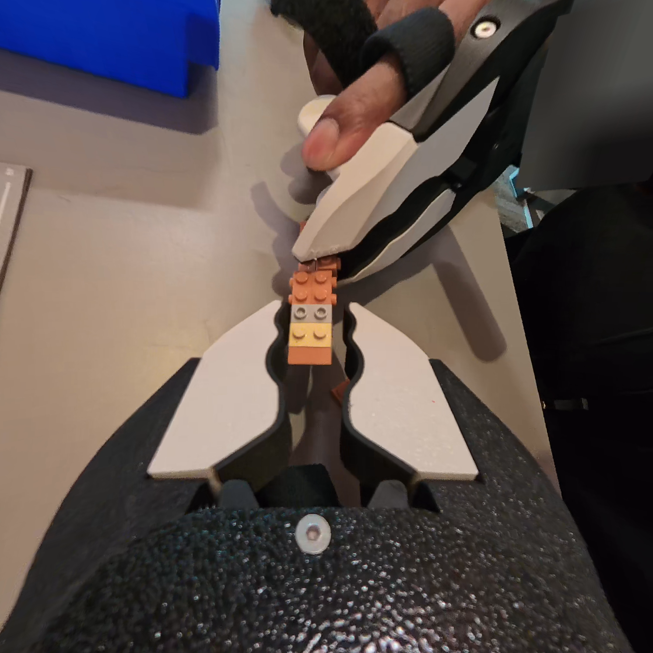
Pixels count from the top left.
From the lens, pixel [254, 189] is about 19.5 cm away.
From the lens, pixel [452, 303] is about 22.6 cm away.
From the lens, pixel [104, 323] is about 13.3 cm away.
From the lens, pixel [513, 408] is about 21.0 cm away.
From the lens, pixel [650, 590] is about 17.0 cm away.
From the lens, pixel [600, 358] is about 21.5 cm away.
